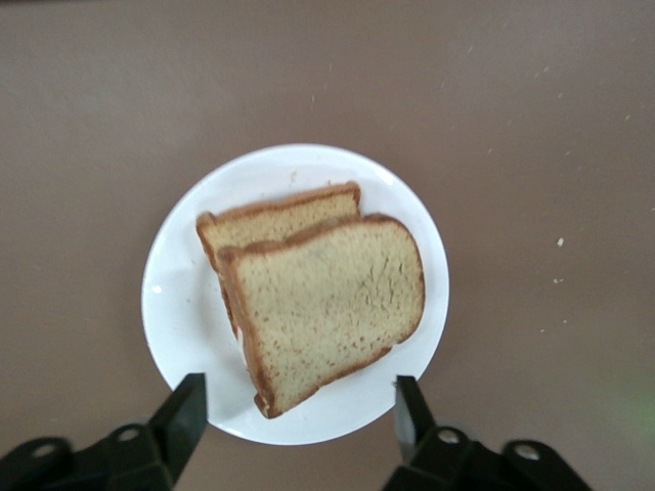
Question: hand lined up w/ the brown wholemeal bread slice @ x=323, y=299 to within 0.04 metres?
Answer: yes

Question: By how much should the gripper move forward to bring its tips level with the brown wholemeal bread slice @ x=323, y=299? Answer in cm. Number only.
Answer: 9.9

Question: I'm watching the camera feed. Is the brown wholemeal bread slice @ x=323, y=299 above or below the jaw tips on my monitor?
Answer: above

